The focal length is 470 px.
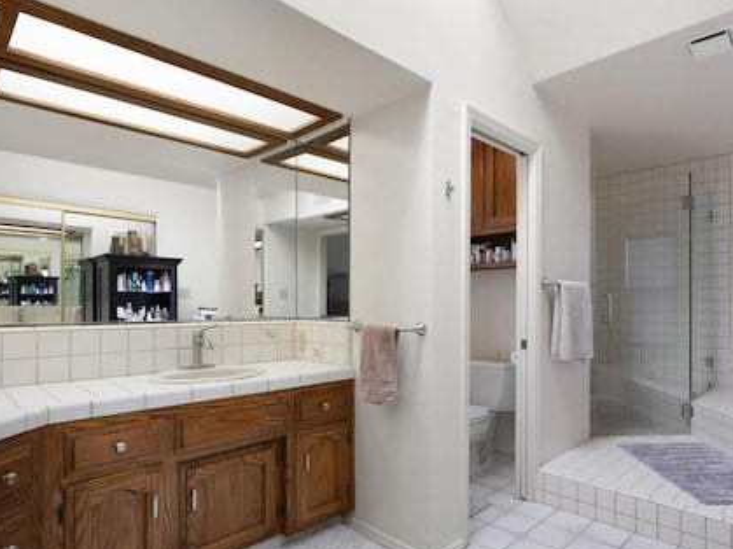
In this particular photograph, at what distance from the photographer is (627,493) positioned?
2.10 meters

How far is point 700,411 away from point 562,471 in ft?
4.09

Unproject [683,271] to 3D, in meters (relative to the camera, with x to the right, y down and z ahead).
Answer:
(2.35, -0.02, 3.16)

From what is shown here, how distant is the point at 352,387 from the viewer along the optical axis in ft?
7.63

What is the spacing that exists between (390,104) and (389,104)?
0.04ft

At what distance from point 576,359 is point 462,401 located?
915 mm

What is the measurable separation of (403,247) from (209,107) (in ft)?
3.85

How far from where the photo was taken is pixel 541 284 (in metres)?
2.51

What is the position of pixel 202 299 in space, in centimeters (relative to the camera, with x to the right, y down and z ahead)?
(-79, 14, 249)

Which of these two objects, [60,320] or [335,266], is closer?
[60,320]

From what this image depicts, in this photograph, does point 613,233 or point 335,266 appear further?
point 613,233

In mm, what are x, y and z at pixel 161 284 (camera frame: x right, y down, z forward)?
(-933, 57, 2382)

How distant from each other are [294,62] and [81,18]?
2.19 feet

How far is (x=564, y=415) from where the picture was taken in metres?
2.69

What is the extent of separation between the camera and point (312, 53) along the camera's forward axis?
1847 millimetres

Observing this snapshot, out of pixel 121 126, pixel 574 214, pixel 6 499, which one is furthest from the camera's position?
pixel 574 214

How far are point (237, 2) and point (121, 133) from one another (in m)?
1.04

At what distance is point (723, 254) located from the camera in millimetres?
3270

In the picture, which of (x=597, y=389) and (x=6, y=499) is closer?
(x=6, y=499)

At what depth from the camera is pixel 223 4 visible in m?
1.61

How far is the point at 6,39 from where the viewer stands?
1.87m

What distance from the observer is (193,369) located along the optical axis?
7.62ft

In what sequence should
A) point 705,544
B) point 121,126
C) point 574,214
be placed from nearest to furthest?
point 705,544
point 121,126
point 574,214
